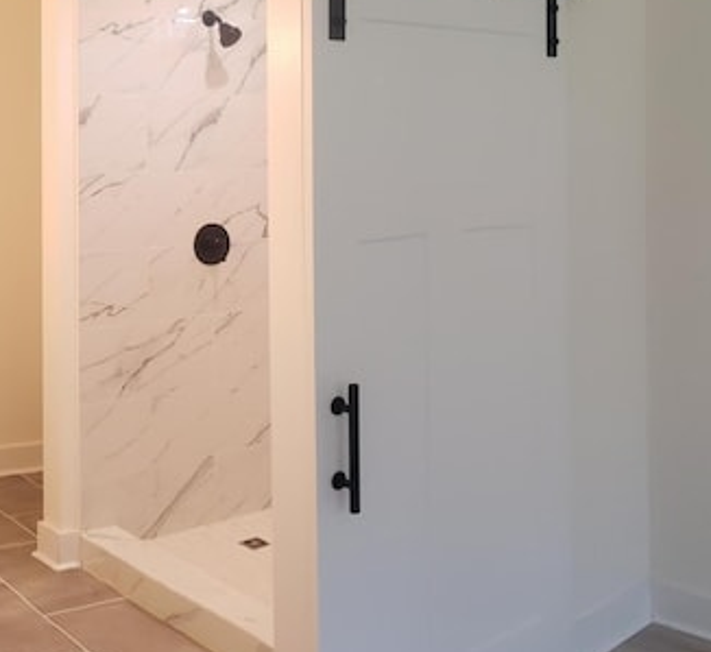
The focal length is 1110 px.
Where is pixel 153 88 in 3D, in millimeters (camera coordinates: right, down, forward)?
(-775, -914, 4186)

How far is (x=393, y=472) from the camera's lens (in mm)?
2736

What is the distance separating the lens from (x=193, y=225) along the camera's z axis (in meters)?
4.33

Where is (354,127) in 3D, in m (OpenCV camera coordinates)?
(0.00, -0.46, 2.59)

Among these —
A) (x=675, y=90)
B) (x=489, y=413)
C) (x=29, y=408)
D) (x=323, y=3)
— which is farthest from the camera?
(x=29, y=408)

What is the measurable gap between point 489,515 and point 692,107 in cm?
152

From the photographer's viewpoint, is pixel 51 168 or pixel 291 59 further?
pixel 51 168

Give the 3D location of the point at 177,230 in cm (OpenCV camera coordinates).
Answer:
(-70, -38, 430)

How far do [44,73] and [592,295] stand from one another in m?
2.24

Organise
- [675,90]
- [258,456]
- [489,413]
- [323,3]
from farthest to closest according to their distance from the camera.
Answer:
1. [258,456]
2. [675,90]
3. [489,413]
4. [323,3]

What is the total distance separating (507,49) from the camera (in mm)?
2997

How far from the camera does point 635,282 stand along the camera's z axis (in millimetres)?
3721

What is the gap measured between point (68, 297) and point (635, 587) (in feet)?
7.41

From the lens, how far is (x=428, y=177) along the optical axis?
2.79 m

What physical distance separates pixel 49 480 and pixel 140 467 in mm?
376

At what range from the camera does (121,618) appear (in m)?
3.78

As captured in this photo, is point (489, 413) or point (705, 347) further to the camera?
point (705, 347)

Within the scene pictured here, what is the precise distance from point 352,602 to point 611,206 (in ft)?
5.27

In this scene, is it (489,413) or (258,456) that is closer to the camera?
(489,413)

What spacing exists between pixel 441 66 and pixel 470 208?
373 mm

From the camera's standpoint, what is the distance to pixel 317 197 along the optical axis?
2.52 metres

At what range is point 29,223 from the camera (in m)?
5.52

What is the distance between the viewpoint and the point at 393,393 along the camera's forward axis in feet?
8.95
